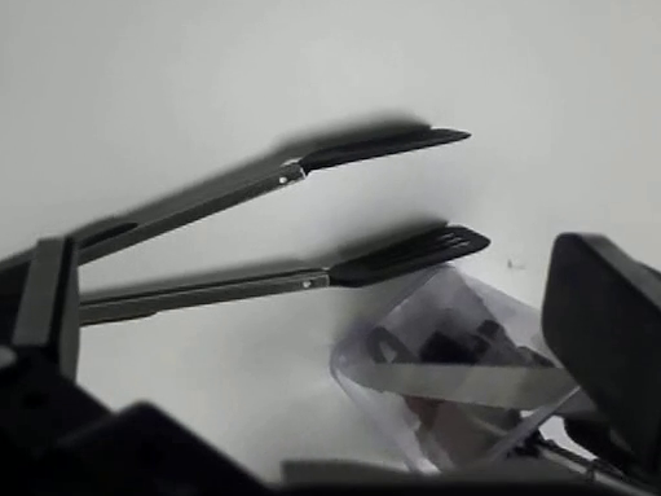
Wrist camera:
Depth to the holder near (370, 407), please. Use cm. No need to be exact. 54 cm
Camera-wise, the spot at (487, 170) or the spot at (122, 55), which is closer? The spot at (122, 55)
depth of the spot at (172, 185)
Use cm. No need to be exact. 48 cm
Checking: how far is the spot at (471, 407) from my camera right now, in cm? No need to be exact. 51 cm
